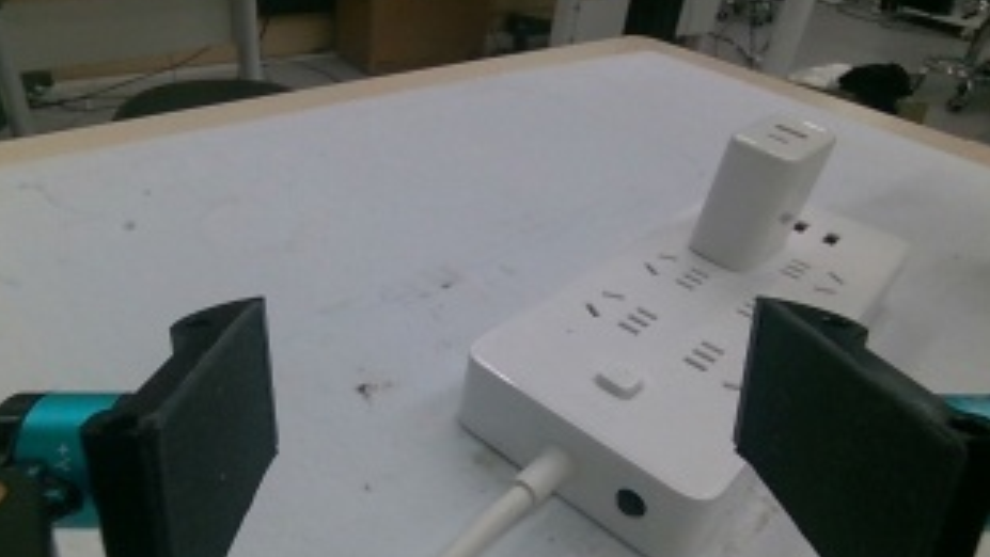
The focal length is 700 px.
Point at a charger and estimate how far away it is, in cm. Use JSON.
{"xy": [764, 193], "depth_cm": 26.4}
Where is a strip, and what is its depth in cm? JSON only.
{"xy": [664, 433], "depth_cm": 19.9}
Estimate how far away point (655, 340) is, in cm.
23.5
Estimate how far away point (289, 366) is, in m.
0.253
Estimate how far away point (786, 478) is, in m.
0.097
